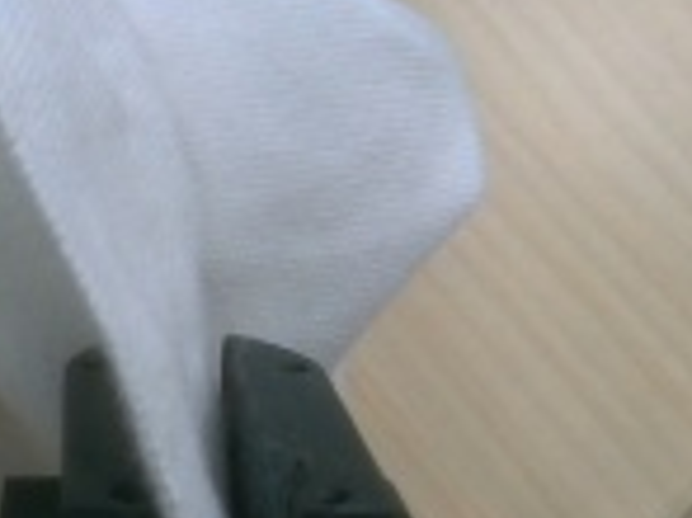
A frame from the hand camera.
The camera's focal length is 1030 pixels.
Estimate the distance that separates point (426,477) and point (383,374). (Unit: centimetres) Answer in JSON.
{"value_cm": 2.1}
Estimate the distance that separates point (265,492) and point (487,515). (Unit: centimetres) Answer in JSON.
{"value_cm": 12.2}
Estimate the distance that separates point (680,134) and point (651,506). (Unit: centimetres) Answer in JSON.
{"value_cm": 9.0}
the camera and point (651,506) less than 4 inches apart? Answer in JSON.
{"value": false}
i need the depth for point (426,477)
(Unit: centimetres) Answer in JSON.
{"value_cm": 19.5}
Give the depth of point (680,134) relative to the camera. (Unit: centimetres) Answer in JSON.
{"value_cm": 26.2}
